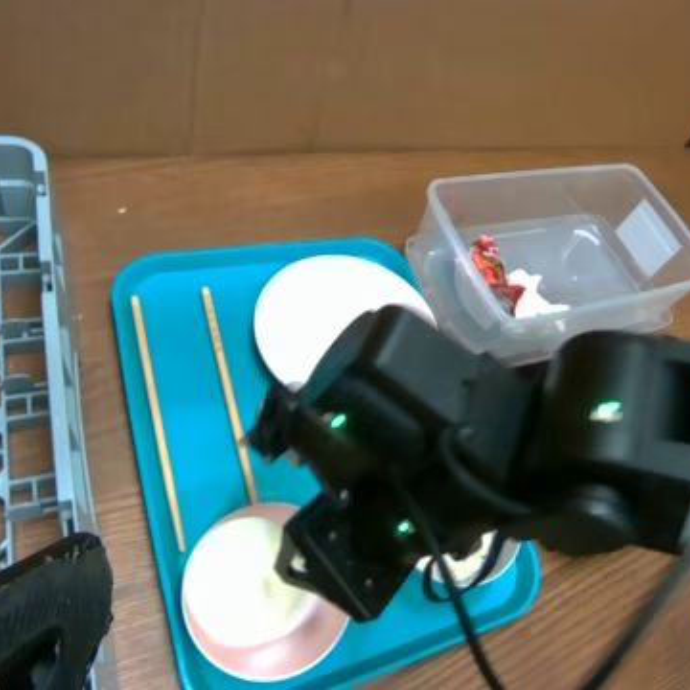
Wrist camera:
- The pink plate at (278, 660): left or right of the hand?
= left
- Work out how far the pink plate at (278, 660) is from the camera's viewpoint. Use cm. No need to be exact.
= 42
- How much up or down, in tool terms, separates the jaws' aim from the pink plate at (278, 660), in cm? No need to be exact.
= down: 31
